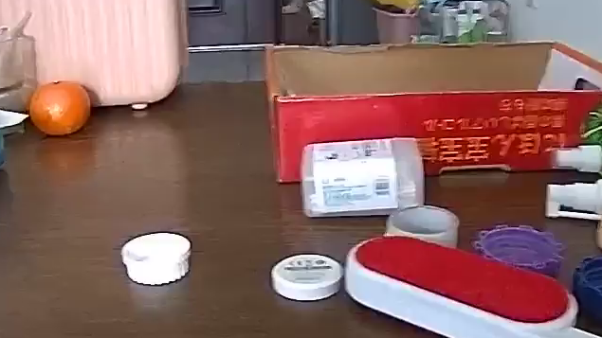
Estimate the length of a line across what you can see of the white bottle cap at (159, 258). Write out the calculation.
Physical span: about 4.1 cm
Edge pixels: (122, 258), (189, 258)
Span in pixels = 189 - 122 = 67 px
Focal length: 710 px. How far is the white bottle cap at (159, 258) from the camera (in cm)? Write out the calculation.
Depth = focal length * physical span / span in pixels = 710 * 4.1 / 67 = 43.4 cm
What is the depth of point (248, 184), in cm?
56.9
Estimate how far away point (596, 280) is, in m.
0.382
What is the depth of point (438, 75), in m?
0.768
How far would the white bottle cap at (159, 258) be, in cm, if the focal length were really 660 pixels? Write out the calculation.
Depth = focal length * physical span / span in pixels = 660 * 4.1 / 67 = 40.4 cm
